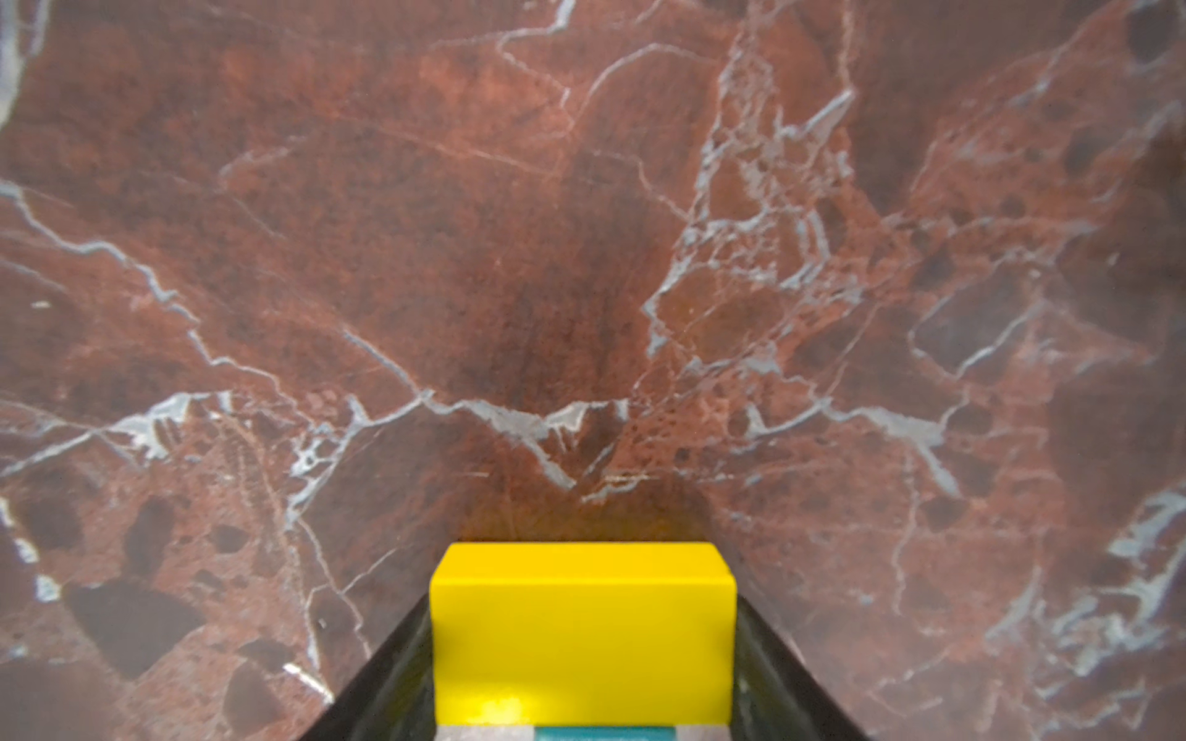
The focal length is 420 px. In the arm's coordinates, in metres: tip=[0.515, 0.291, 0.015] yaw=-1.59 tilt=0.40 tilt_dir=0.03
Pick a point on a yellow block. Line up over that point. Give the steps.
Yellow block: at (582, 634)
Going straight down, the gripper lands at: (583, 609)
Offset right in the picture ≈ 0.001 m
Offset up in the picture ≈ 0.004 m
Picture right, in the arm's axes = (cos(yaw), sin(yaw)) = (cos(-1.59), sin(-1.59)) = (-0.019, -1.000)
Picture up, in the arm's axes = (-sin(yaw), cos(yaw)) = (1.000, -0.019)
Move = offset right × picture right + offset up × picture up = 0.001 × (-0.019, -1.000) + 0.004 × (1.000, -0.019) = (0.004, -0.001) m
New position = tip + move = (0.515, 0.291) + (0.004, -0.001) = (0.519, 0.290) m
Length of the move = √(0.004² + (-0.001)²) = 0.004 m
Lined up already (within 0.02 m)? 0.004 < 0.02, so yes
